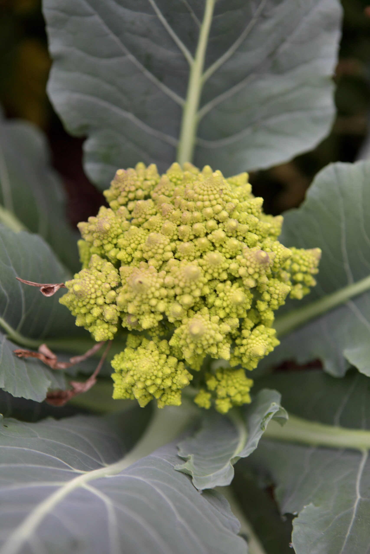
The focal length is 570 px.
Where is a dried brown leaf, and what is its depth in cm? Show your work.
Location: (44, 286)
Edges: (15, 278), (65, 288)
Apparent span = √((65 − 15)² + (288 − 278)²) = 51 px
True span ≈ 2.7 cm
Depth = focal length × true span ÷ apparent span = 570 × 2.7 ÷ 51 = 30.2 cm
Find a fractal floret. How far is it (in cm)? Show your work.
Location: (185, 283)
Edges: (171, 165), (204, 407)
Apparent span = √((204 − 171)² + (407 − 165)²) = 244 px
True span ≈ 13.0 cm
Depth = focal length × true span ÷ apparent span = 570 × 13.0 ÷ 244 = 30.4 cm
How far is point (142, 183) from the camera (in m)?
0.326
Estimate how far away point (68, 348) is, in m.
0.370
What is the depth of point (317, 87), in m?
0.382
